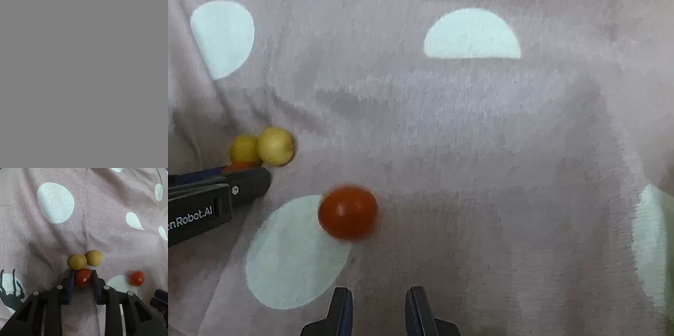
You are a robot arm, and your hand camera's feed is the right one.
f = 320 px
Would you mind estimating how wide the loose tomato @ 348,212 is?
Around 31 mm.
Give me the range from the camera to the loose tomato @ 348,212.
Around 155 mm.
